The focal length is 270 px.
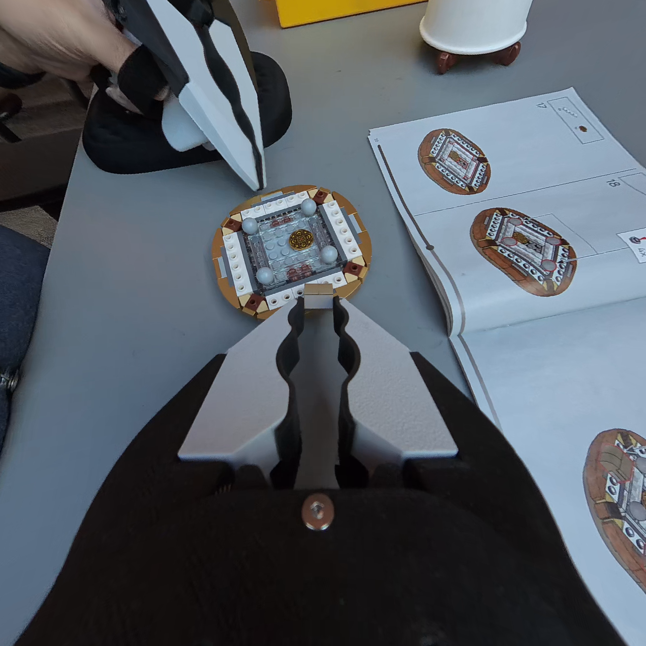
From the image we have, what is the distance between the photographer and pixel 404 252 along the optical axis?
0.19 metres

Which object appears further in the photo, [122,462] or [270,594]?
[122,462]

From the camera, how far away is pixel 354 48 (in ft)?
0.92

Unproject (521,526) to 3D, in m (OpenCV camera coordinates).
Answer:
(0.038, 0.039, 0.052)

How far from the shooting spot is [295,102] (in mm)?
255

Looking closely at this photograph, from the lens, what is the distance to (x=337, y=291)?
0.16 meters

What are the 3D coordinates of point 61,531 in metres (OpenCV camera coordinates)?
(-0.134, 0.107, 0.139)

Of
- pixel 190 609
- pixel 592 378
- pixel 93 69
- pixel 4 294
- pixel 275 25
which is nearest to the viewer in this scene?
pixel 190 609

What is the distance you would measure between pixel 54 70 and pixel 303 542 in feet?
1.10

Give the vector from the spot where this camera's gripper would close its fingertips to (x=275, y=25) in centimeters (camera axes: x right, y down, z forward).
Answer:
(-5.3, -32.6, 15.6)

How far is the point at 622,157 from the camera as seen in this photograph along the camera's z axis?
0.656 feet

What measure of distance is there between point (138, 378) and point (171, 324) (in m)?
0.04

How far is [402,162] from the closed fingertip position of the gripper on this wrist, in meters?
0.15

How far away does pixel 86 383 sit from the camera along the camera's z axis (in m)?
0.17

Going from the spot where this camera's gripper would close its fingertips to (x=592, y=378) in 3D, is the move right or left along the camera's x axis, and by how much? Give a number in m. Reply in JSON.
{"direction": "right", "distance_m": 0.147}

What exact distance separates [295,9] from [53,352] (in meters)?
0.40

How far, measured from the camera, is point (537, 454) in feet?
0.45

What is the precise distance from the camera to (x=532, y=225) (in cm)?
17.4

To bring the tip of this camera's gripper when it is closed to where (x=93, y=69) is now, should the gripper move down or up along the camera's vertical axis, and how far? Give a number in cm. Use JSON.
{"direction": "up", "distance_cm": 17.8}

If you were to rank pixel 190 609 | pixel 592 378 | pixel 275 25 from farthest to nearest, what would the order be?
pixel 275 25, pixel 592 378, pixel 190 609

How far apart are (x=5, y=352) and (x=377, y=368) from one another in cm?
22.0

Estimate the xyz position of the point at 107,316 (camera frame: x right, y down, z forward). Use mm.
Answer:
(-147, -5, 184)

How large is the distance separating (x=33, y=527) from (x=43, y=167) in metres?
0.37

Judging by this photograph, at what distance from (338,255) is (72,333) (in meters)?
0.18

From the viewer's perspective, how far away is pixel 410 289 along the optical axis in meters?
0.18

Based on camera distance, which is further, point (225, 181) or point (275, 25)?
point (275, 25)

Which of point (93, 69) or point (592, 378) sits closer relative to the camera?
point (592, 378)
